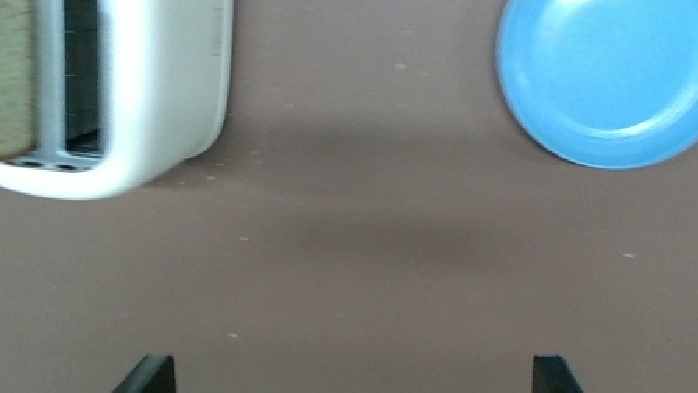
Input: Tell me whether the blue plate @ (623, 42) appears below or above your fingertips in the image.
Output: above
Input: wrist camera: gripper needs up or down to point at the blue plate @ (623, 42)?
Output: up
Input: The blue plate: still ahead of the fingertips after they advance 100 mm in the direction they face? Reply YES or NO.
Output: YES
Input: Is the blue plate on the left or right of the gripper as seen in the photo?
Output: right
